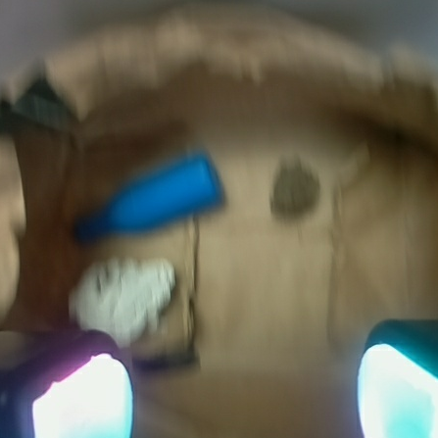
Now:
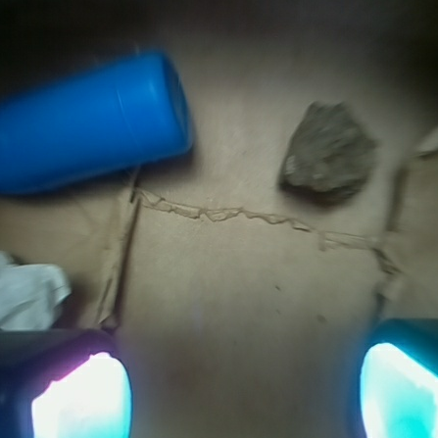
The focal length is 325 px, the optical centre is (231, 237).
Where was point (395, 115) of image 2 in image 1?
[331, 163]
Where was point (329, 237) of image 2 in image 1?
[302, 235]
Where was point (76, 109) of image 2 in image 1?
[170, 189]
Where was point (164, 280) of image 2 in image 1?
[216, 268]
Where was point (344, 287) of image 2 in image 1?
[314, 261]
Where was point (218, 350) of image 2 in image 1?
[249, 303]
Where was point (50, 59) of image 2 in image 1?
[141, 158]
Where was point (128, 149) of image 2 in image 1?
[195, 204]
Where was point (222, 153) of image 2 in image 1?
[239, 197]
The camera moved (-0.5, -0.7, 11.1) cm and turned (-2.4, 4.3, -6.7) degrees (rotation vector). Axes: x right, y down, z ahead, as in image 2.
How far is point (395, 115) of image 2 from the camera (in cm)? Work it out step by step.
Match in image 1: (331, 163)
Lens distortion: too large to triangulate
Depth ≈ 12.7 cm
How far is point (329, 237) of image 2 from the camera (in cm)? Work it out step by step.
Match in image 1: (302, 235)
Lens distortion: small
With the camera's turn undone = (302, 235) rotated by (2.4, -4.3, 6.7) degrees = (277, 228)
Shift in x = 277 − 329 = -52 px
Pixels from centre = 277 − 231 = 46 px
Depth = (focal length × move right − pixels from centre × move ahead) ÷ shift = (325 × (-0.5) − 46 × 11.1) ÷ (-52) = (-162.5 − 510.6) ÷ (-52) = -673.1 ÷ (-52) = 12.9 cm
